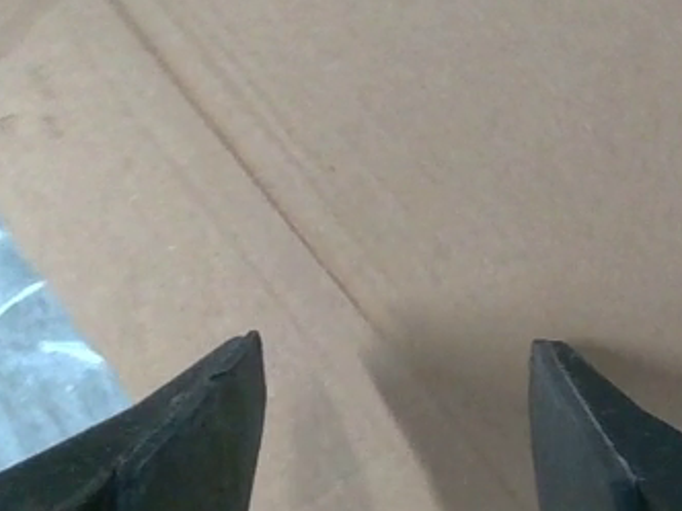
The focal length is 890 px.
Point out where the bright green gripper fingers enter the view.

The fingers are black, at the bottom left and right.

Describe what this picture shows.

Two dark gripper fingers are open over a creased brown cardboard surface, with a shiny, pale bluish plastic-like material at the left edge.

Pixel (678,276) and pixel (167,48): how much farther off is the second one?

1.7 inches.

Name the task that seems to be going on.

Unclear; perhaps handling a cardboard box

